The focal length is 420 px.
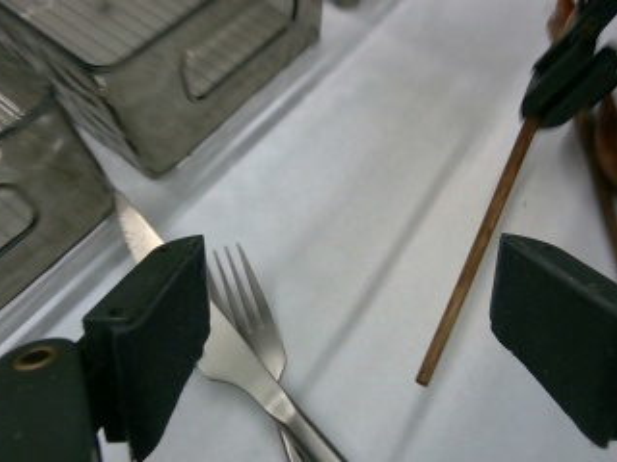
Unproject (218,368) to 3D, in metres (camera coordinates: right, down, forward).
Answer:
(-0.037, 0.057, 0.173)

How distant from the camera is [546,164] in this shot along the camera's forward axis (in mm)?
241

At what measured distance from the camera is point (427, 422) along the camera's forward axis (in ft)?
0.58

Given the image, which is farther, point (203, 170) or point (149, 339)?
point (203, 170)

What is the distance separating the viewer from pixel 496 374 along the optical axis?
18.8 cm

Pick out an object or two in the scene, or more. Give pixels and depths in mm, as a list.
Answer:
- knife (135, 231): 191 mm
- fork (247, 310): 196 mm

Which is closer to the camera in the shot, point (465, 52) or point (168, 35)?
point (168, 35)

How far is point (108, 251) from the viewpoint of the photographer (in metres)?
0.21

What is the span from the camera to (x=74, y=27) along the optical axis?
27.2cm

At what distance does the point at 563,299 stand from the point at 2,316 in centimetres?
22.0

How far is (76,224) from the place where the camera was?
0.644 feet

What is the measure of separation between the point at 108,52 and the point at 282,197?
14.9 centimetres

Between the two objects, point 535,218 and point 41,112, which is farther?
point 535,218

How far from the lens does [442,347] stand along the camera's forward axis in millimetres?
191

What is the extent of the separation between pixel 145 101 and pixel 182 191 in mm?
55

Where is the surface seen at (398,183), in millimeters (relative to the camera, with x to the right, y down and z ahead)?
(50, -26, 231)

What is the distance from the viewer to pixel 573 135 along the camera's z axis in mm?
251

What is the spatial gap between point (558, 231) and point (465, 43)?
14.6 centimetres
